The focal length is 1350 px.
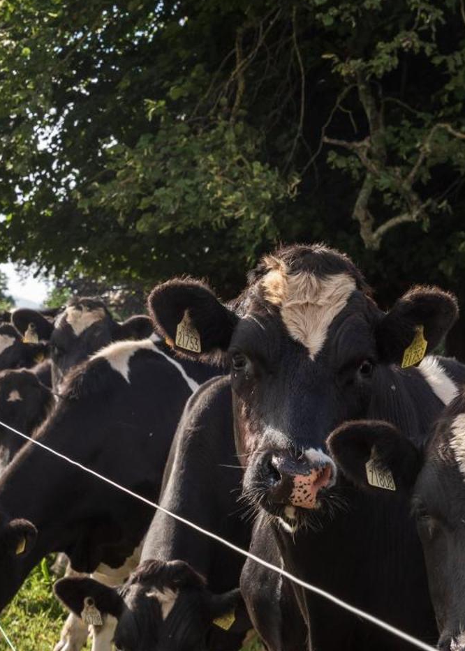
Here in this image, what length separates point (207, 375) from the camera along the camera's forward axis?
369 inches

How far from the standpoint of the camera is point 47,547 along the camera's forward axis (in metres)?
8.76

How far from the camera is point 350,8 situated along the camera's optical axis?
538 inches

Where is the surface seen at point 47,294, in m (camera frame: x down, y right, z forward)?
(-1.45, -8.55, 62.30)

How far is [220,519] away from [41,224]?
10.3 meters

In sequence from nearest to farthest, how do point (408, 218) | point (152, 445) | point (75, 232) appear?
point (152, 445) → point (408, 218) → point (75, 232)

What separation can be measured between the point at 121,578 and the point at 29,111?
6.57m

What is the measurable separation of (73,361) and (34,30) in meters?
3.87

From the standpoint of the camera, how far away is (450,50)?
1538cm

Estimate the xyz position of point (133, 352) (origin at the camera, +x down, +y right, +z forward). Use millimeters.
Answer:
(191, -691, 9411)

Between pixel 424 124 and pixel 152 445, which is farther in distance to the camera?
pixel 424 124

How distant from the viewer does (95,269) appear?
729 inches

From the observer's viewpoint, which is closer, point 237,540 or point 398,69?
point 237,540

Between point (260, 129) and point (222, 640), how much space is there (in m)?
9.71

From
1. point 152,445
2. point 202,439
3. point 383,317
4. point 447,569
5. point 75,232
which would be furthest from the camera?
point 75,232

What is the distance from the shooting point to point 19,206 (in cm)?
1663

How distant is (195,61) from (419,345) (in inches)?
466

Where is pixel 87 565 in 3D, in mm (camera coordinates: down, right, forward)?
(1638, -988, 9124)

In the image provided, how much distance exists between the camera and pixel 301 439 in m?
4.44

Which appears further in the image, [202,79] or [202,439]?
[202,79]

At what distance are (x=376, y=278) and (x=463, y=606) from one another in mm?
12424

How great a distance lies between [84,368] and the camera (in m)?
9.34

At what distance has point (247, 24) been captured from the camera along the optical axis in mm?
15174
